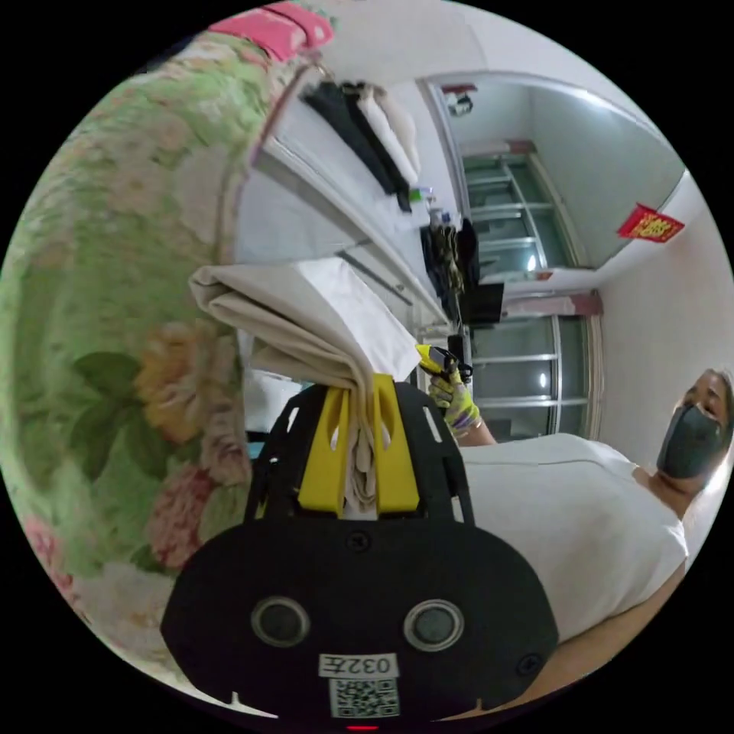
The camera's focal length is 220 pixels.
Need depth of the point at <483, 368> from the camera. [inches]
98.9 inches
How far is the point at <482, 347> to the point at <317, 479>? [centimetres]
289.2 centimetres
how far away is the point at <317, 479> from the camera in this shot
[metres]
0.069 metres
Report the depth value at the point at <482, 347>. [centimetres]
252.3 centimetres
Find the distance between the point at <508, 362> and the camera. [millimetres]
2385 millimetres
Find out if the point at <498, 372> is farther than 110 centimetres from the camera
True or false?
true
